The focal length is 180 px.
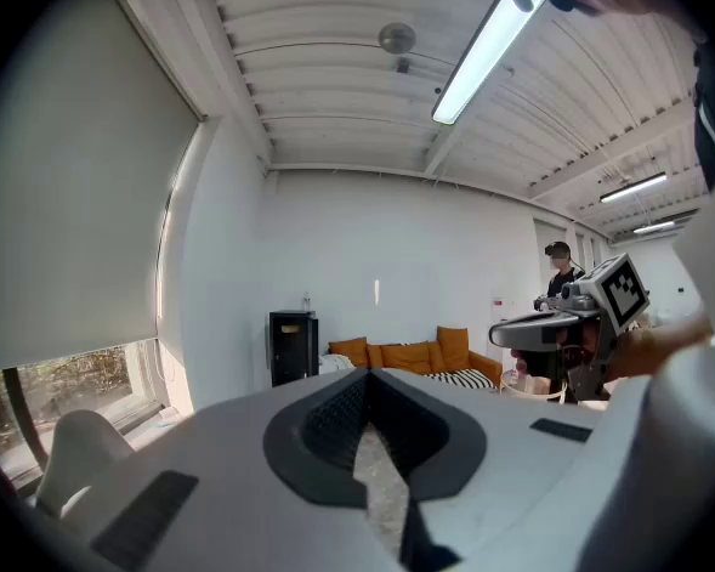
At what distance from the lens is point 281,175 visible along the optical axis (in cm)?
199.7

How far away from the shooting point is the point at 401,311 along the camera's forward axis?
6.695 feet

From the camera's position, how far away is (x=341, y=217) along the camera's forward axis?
203.5 cm

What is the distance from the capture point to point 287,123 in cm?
141.3

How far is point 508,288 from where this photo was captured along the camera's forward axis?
7.097 feet

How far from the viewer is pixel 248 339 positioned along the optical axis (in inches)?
68.67

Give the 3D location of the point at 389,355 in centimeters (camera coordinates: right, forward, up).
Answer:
(32.4, 182.2, -72.2)

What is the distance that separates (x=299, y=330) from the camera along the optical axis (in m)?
1.697

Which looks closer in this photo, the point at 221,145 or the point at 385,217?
the point at 221,145

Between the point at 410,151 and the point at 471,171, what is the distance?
965 millimetres

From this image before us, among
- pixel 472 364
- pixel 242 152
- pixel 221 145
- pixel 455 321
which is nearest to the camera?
pixel 221 145

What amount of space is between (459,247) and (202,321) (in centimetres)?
273.8

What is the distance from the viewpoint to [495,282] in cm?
215.0

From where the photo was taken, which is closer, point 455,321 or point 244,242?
point 244,242

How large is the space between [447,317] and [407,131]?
2.170 metres

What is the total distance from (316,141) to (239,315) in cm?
201.2

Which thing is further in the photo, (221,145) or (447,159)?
(447,159)

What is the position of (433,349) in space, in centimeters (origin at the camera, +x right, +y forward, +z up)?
(84.3, 188.4, -70.8)

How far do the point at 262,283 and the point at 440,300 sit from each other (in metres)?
2.058

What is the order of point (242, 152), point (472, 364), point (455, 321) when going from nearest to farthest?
point (242, 152), point (472, 364), point (455, 321)

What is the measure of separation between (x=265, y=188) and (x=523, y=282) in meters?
3.841

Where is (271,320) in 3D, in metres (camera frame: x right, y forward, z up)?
(-0.786, 1.580, -0.313)

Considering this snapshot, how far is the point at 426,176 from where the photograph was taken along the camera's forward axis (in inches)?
78.87
